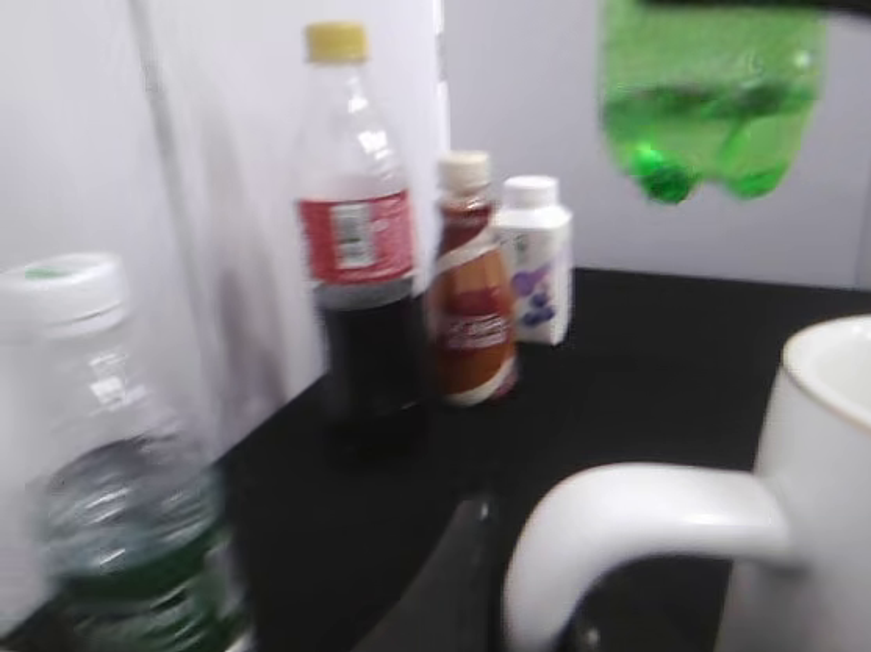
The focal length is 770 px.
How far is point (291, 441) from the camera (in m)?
0.42
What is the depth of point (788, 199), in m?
0.63
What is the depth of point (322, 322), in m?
0.39
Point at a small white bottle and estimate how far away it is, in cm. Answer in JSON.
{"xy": [534, 282], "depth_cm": 53.3}
